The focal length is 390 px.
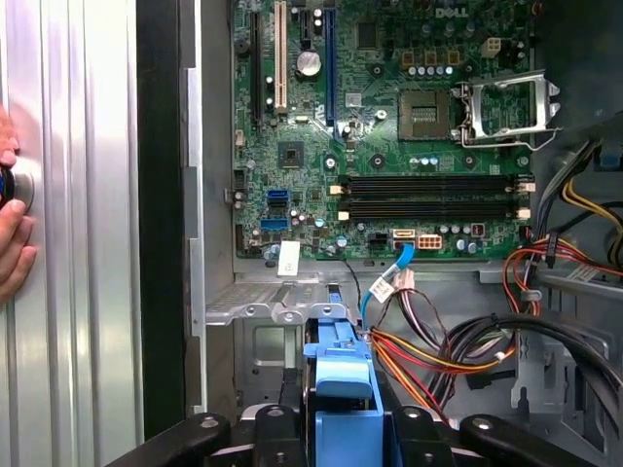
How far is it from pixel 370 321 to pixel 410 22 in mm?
251

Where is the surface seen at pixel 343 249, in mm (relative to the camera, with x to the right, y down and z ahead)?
(26, 9, 318)

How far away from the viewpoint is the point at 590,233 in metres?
0.321

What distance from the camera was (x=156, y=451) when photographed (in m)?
0.090

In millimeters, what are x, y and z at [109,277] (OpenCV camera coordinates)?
(-184, 36, 349)

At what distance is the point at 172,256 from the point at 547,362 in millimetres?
267

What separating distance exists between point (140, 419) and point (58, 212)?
0.673ft

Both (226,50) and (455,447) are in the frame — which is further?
(226,50)

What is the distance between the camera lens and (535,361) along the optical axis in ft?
0.900

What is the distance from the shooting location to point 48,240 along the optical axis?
35.0 centimetres

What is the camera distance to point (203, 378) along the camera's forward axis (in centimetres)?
17.5

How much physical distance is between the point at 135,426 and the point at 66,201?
216mm

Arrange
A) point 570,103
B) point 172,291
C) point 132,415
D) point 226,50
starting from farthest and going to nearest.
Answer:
point 132,415 > point 226,50 > point 570,103 > point 172,291

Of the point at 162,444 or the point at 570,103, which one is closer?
the point at 162,444

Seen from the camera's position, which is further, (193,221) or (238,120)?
(238,120)

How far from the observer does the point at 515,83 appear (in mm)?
304

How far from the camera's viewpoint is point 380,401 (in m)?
0.121

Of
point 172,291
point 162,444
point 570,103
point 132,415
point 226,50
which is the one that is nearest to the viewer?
point 162,444

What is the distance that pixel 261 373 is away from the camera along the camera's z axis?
339mm

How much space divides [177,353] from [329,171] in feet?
0.653

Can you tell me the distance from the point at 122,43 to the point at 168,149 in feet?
0.820

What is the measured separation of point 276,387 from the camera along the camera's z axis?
0.338 metres

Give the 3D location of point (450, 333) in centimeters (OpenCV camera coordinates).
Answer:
(10.5, 7.2, 29.2)
